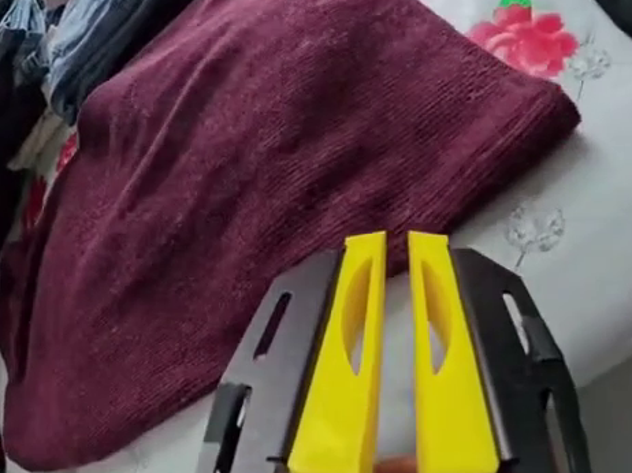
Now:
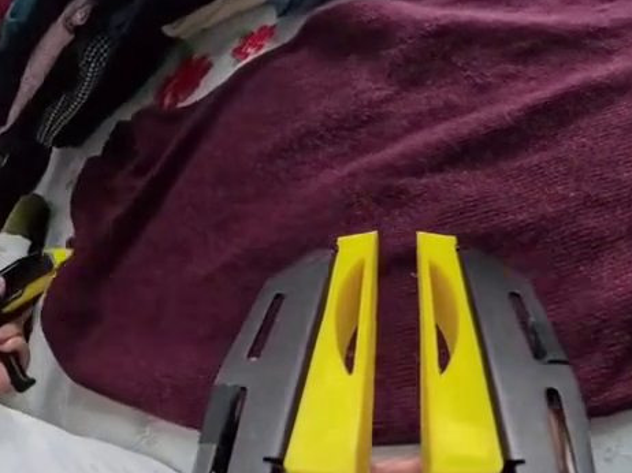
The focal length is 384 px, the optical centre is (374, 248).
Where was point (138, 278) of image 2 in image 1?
[40, 373]
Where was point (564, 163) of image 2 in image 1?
[220, 166]
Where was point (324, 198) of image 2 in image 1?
[105, 265]
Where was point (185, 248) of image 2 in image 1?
[55, 337]
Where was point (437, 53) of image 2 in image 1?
[149, 117]
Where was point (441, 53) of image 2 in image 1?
[151, 115]
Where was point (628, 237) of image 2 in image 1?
[265, 203]
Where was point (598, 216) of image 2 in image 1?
[244, 197]
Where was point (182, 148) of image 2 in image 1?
[36, 262]
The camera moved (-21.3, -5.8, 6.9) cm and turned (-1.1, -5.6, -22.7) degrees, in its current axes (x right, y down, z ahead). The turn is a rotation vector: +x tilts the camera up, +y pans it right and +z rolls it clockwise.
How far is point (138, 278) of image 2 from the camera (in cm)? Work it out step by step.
Match in image 1: (40, 373)
Lens distortion: too large to triangulate
Depth by eye ≈ 42.8 cm
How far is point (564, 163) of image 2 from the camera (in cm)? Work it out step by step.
Match in image 1: (220, 166)
Lens distortion: too large to triangulate
Depth by eye ≈ 27.0 cm
